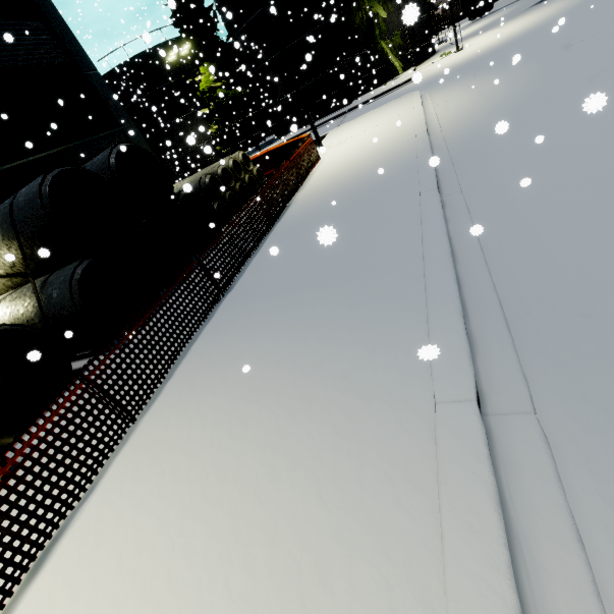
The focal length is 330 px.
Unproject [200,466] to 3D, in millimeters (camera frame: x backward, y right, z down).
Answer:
(-3441, -1135, 1702)

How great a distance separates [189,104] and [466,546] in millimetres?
43646

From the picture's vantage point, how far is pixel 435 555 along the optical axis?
2.01 meters

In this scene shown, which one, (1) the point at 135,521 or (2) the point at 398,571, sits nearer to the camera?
(2) the point at 398,571

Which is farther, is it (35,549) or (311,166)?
(311,166)

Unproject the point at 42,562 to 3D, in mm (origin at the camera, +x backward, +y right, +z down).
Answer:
(-3367, -2753, 2662)

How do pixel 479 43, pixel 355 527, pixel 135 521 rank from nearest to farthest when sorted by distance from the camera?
pixel 355 527 → pixel 135 521 → pixel 479 43

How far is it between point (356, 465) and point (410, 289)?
240 cm

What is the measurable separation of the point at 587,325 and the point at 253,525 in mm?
3547

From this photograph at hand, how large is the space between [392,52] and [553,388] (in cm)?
3452

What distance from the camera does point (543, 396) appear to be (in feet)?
8.97

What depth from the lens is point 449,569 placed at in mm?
1905

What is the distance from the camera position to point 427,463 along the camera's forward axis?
247 centimetres

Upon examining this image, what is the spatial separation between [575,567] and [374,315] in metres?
2.82

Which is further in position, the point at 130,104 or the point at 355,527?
the point at 130,104

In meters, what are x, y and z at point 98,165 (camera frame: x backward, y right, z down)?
(-8.65, -5.45, -3.69)

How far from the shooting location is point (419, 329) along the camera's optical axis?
3622 mm

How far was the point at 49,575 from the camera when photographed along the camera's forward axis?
319 cm

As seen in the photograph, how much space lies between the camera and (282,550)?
7.95 feet

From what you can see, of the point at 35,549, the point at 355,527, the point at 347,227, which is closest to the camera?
the point at 355,527

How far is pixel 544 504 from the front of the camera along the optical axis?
6.95 feet

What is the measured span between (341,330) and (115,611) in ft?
11.0

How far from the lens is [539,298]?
3.58 meters
